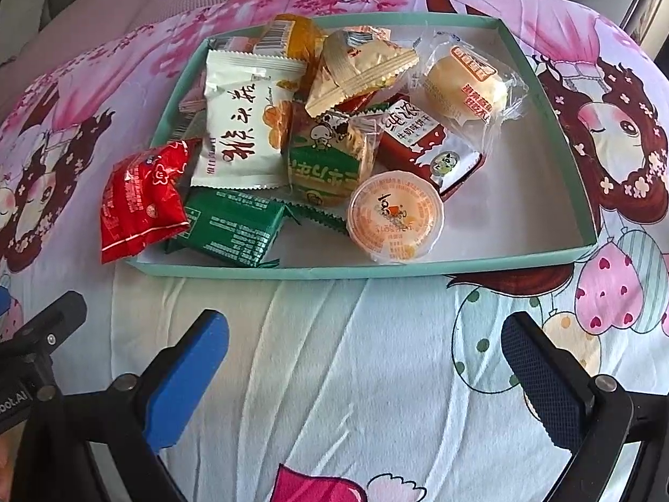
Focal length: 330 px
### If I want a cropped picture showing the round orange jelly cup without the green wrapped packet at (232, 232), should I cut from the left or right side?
left

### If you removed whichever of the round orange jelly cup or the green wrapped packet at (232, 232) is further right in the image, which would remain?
the green wrapped packet

